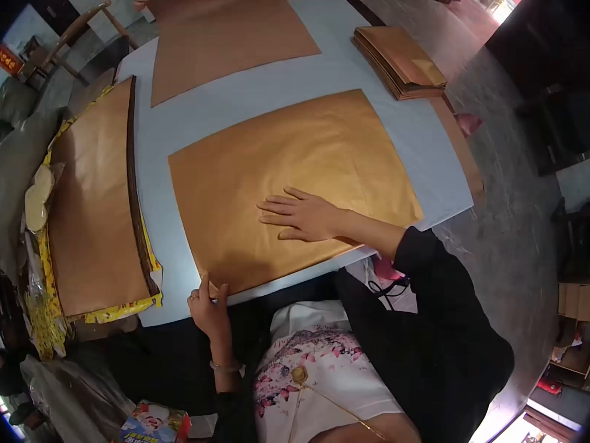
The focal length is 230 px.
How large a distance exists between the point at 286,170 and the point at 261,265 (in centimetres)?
20.4

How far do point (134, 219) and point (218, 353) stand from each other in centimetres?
35.1

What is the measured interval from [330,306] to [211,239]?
29.3cm

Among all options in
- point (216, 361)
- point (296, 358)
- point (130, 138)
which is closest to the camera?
point (296, 358)

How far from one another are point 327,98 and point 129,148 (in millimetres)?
524

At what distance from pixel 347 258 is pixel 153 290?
44.1 centimetres

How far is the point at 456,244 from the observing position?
94.8 centimetres

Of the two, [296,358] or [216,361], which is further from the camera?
[216,361]

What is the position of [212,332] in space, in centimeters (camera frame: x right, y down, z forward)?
(-15.8, 21.0, 37.5)

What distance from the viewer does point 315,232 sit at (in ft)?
1.364

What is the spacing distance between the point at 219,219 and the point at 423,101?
60.3 cm

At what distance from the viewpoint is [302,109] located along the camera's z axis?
1.501 ft

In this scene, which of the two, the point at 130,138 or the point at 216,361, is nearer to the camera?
the point at 216,361

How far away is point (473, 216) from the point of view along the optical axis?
100.3 cm

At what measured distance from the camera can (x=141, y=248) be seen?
0.430 m

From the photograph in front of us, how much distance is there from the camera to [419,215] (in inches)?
18.03

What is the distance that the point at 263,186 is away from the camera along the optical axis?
0.463 metres

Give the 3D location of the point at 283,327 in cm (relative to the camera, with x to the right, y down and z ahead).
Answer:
(-2.7, 23.4, 46.4)

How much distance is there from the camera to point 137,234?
0.428 metres

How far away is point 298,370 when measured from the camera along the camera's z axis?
23.3 cm

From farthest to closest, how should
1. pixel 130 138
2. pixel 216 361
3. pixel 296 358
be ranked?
pixel 130 138
pixel 216 361
pixel 296 358

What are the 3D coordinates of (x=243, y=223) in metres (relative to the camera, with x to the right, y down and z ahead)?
(-0.104, 0.003, 0.453)
